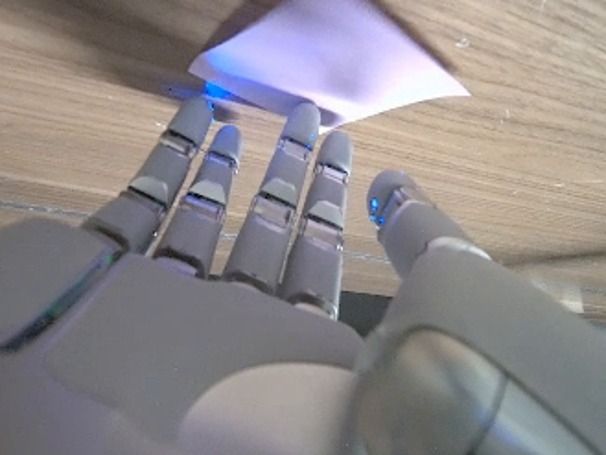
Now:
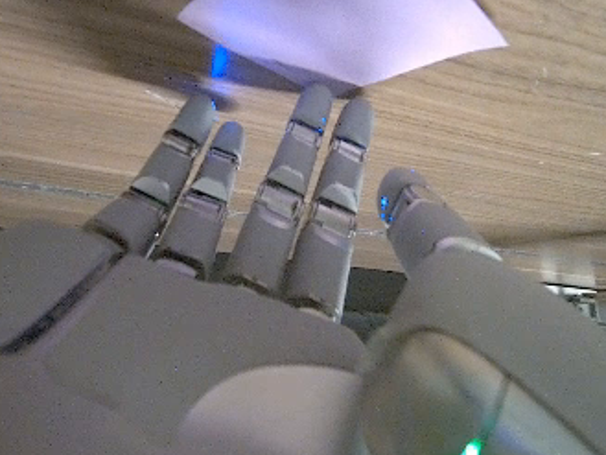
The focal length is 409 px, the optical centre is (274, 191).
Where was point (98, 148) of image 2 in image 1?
[107, 173]
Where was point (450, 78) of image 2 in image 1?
[425, 116]
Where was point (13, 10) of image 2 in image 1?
[47, 54]
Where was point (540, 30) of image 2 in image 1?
[499, 79]
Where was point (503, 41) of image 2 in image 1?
[465, 91]
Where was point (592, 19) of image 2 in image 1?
[541, 71]
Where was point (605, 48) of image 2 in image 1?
[556, 95]
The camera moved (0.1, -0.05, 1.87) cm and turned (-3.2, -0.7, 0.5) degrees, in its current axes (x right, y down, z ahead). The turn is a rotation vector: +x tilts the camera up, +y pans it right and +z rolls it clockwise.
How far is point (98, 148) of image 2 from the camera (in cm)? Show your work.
In image 1: (107, 173)
Lens distortion: small
With the camera's turn undone = (107, 173) rotated by (3.2, 0.7, -0.5) degrees = (112, 152)
Parallax in x = 112 - 98 = 14 px
Pixels from centre = 112 - 274 = -162 px
Depth = (focal length * move right - pixels from centre * move ahead) / parallax = (409 * 0.1 - (-162) * 1.87) / 14 = (40.9 - (-302.94)) / 14 = 343.84 / 14 = 24.6 cm
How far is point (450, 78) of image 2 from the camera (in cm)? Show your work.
In image 1: (425, 116)
Lens distortion: small, but non-square pixels can throw off triangulation
Depth by eye ~ 15.4 cm
